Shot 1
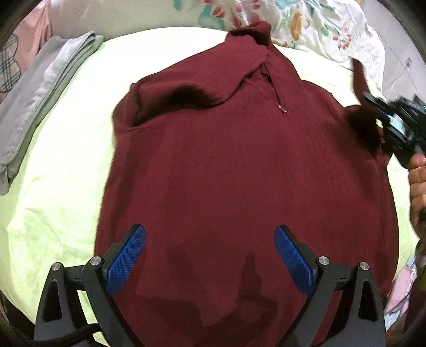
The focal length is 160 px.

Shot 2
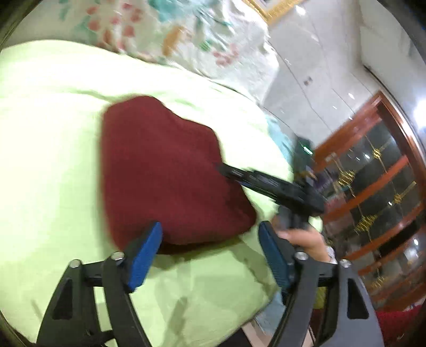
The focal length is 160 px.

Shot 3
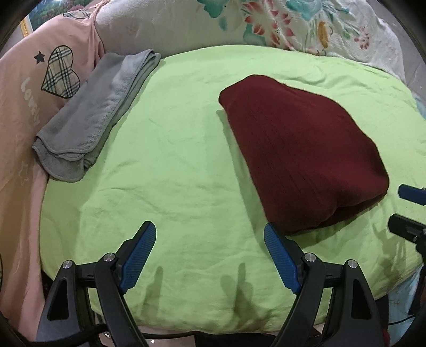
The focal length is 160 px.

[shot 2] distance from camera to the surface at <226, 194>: 23.1cm.
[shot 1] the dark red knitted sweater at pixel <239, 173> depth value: 15.3cm.
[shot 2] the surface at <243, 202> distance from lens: 24.8cm.
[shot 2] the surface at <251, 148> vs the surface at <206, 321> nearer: The surface at <206, 321>.
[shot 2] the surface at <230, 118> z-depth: 53.3cm.
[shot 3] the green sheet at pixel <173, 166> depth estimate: 24.7cm.
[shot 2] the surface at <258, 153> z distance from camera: 52.8cm.
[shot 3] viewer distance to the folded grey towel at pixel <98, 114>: 30.4cm.
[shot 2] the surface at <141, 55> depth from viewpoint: 34.6cm.
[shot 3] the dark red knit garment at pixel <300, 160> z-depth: 13.6cm.
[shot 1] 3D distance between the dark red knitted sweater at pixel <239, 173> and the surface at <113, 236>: 12.8cm.
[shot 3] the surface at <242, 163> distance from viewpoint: 23.0cm.
